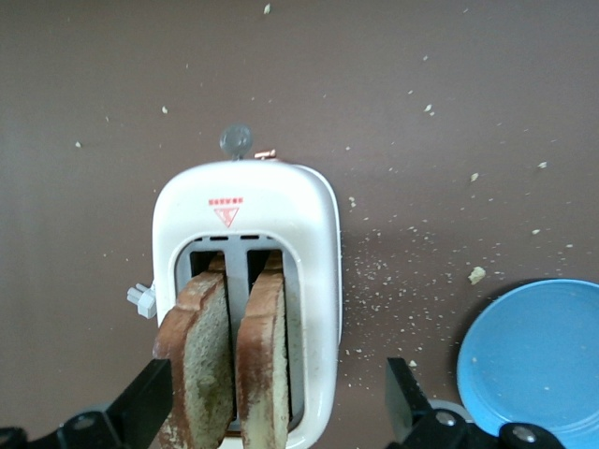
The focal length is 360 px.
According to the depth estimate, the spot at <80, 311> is 45.0 cm from the camera.
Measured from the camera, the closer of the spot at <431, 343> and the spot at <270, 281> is the spot at <270, 281>.
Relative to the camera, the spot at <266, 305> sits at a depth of 21.3 cm.
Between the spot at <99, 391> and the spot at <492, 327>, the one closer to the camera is the spot at <492, 327>.
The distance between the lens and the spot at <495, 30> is 36.2 cm.
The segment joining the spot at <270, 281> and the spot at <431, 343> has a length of 25.2 cm.
